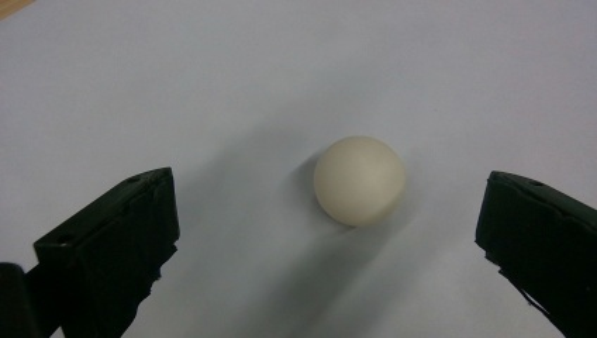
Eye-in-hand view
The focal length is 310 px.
Looking at the small white ball, how wide is it in cm?
3.9cm.
Depth to the small white ball, please. [cm]
12.2cm.
